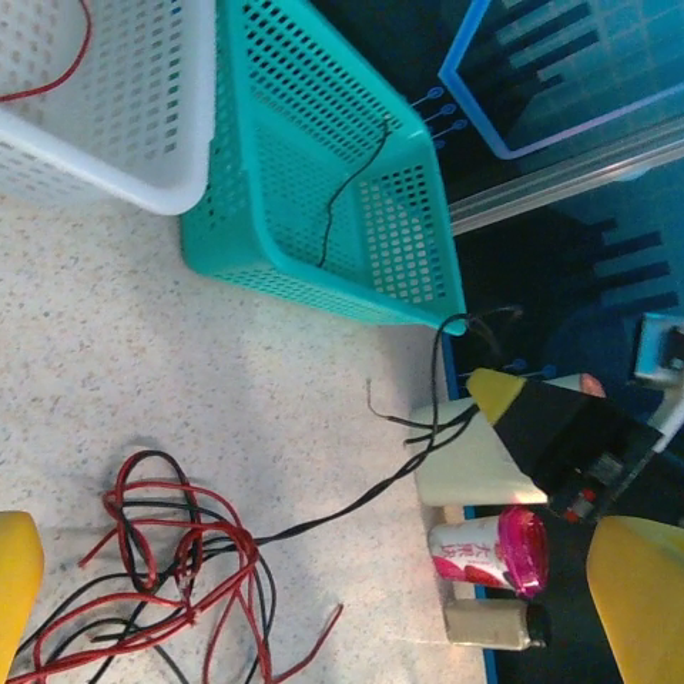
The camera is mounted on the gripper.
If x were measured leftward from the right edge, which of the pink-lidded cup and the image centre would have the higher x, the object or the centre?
the centre
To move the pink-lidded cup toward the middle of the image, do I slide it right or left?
left
